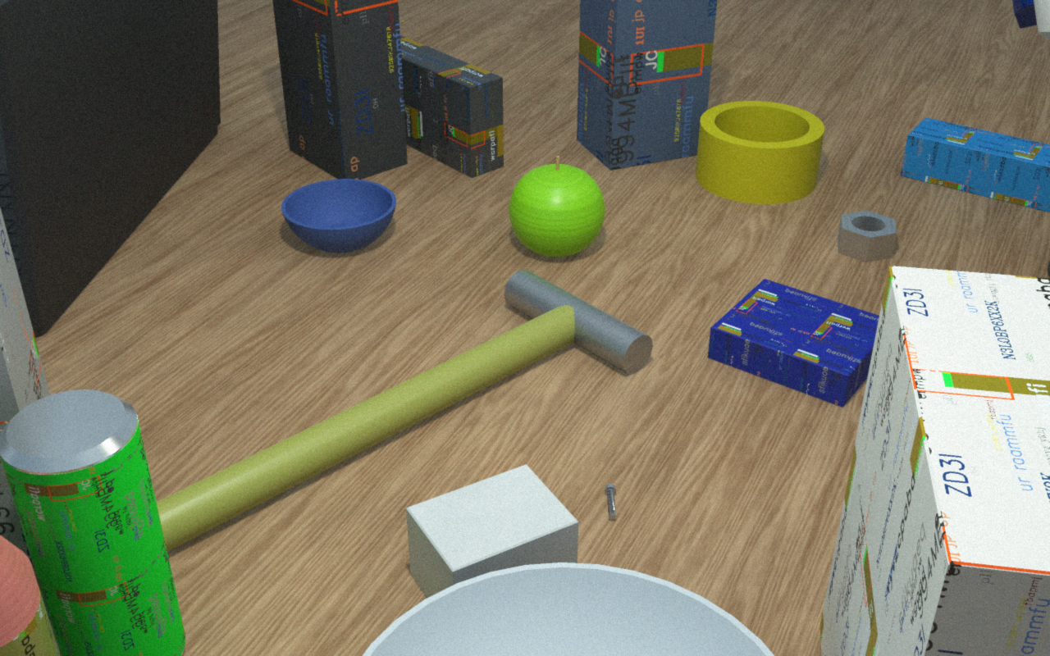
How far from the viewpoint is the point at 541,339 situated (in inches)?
28.54

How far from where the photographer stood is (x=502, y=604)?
516mm

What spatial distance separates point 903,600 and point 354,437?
0.351 m

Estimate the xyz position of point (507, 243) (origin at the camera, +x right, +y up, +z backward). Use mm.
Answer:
(-13, 63, -874)

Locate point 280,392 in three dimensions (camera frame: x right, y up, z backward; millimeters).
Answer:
(-149, -39, -712)

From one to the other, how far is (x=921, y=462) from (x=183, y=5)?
73.6 centimetres

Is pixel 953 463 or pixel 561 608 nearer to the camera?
pixel 953 463

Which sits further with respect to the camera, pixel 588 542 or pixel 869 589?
pixel 588 542

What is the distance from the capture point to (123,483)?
46.4cm

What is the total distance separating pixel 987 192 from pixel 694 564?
19.92 inches

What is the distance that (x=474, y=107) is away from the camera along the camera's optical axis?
938 millimetres

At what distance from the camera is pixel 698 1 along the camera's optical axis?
3.057 feet

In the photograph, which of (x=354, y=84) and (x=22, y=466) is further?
(x=354, y=84)

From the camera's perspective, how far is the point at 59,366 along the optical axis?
2.413ft

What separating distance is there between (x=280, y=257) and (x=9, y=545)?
430mm

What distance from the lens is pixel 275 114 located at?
108.6 cm

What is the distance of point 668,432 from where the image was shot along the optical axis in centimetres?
67.8
